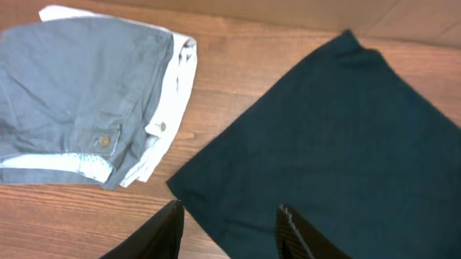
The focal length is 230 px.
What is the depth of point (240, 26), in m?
0.486
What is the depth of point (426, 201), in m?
0.421
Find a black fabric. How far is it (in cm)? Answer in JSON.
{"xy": [340, 148], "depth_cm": 43.7}
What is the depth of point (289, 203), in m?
0.413
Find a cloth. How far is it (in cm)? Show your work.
Pixel: (83, 64)
Edge pixels: (81, 155), (88, 17)
Span in pixels = sqrt((88 - 81)^2 + (155 - 17)^2) = 138 px
Actual span ≈ 21.5 cm
Distance from the camera = focal length * actual span / span in pixels = 230 * 21.5 / 138 = 35.8 cm
